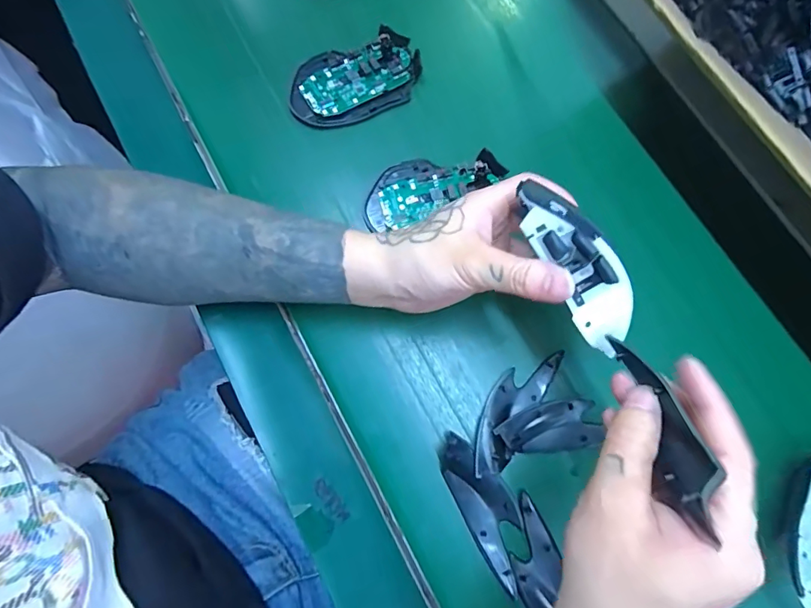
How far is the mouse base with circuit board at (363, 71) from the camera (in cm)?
39.2
